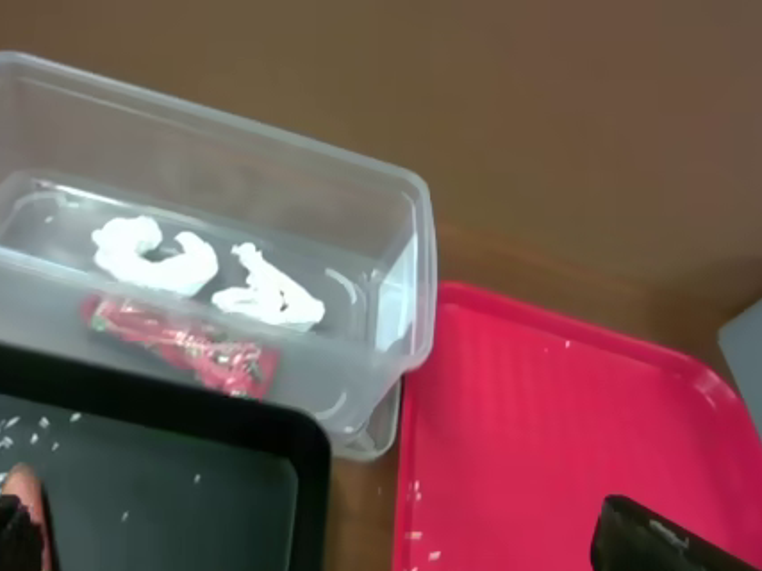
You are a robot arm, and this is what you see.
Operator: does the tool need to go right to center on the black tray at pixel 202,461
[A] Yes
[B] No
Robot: B
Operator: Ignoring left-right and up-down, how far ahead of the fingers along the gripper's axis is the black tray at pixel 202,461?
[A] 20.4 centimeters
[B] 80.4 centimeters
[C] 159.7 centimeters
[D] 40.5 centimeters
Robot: A
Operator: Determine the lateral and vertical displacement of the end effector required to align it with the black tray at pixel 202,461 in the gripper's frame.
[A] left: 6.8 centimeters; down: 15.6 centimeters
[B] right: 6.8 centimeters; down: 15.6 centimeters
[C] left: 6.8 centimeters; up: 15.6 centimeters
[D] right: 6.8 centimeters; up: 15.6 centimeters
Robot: A
